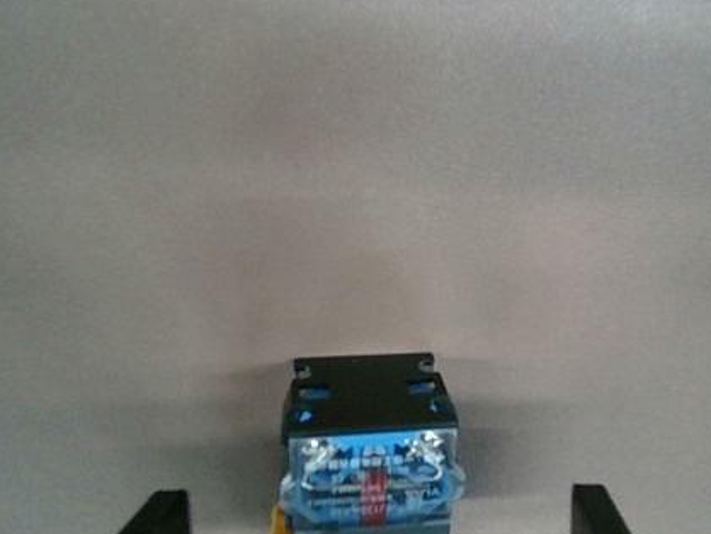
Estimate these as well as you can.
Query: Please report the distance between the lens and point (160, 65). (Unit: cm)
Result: about 12.4 cm
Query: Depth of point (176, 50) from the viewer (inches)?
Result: about 4.8 in
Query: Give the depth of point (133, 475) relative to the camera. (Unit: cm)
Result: about 16.2 cm
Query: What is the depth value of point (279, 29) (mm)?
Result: about 122 mm
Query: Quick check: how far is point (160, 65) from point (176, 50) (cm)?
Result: about 0.4 cm
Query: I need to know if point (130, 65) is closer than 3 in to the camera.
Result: no
